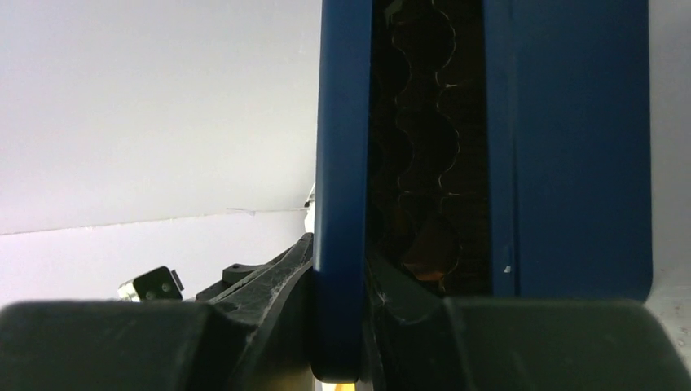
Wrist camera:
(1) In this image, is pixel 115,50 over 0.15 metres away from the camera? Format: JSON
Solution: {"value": true}
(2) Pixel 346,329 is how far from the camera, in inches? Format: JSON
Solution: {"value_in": 3.7}
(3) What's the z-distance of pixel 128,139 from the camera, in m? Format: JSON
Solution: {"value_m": 0.484}
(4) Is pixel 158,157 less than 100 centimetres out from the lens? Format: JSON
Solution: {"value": true}
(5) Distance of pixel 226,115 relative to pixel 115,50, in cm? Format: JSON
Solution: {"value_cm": 15.1}
